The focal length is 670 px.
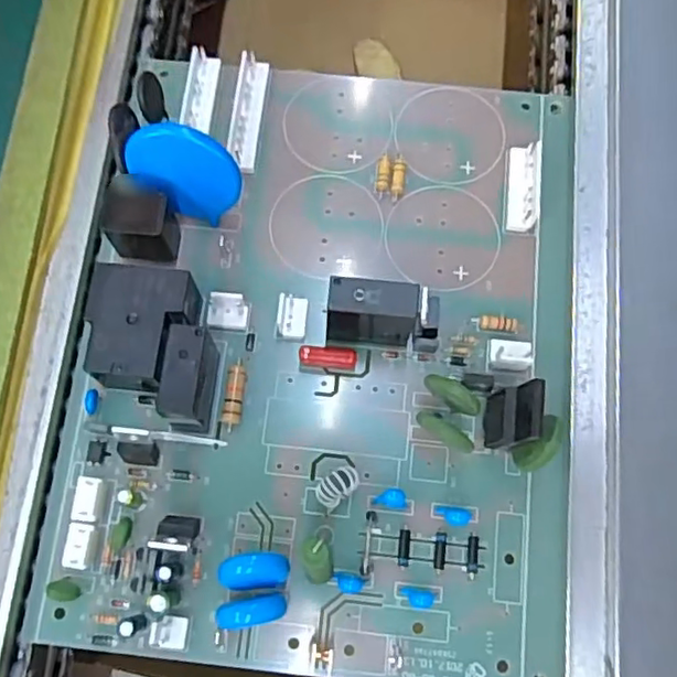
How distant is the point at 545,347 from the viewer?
0.200 m

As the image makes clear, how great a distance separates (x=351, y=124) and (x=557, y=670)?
0.175 meters

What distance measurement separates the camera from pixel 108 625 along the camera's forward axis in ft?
0.570

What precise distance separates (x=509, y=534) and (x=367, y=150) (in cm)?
12.7

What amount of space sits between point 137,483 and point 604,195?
0.164 m

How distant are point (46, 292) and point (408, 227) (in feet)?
0.367

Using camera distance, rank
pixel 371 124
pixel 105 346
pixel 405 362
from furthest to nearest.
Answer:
1. pixel 371 124
2. pixel 405 362
3. pixel 105 346

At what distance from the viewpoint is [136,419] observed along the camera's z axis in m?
0.192

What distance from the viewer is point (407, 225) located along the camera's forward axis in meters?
0.215

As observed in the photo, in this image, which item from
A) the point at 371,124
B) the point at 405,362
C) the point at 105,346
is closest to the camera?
the point at 105,346

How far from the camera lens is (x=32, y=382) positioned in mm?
190

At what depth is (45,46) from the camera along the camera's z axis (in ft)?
0.700

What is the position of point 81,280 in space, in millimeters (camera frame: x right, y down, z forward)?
(-78, -17, 200)

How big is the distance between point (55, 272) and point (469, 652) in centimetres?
16.0

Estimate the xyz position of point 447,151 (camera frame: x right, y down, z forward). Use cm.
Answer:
(3.5, -6.0, 22.3)

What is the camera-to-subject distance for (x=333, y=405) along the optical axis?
196 millimetres

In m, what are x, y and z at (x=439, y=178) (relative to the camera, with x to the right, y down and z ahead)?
(0.032, -0.051, 0.220)

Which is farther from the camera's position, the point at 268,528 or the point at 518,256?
the point at 518,256

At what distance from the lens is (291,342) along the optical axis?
20.0cm

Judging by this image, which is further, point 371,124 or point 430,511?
point 371,124

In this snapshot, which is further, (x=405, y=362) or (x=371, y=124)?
(x=371, y=124)

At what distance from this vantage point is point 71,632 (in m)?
0.173

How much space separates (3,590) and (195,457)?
6.1cm
